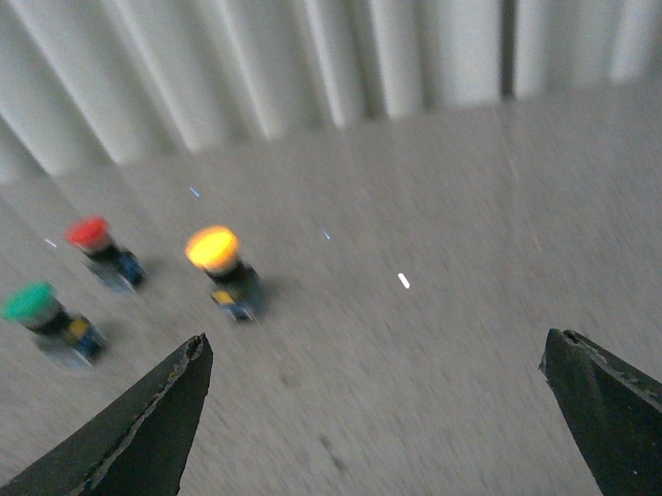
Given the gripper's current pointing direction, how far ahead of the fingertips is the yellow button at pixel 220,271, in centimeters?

Around 19.3 cm to go.

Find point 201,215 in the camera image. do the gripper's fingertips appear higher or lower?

The gripper's fingertips are lower in the camera image.

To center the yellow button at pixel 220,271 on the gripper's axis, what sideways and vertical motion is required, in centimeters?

It's 9.4 cm to the left and 10.2 cm down in the gripper's frame.

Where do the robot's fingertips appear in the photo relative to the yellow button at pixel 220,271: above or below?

The robot's fingertips appear below the yellow button at pixel 220,271 in the photo.

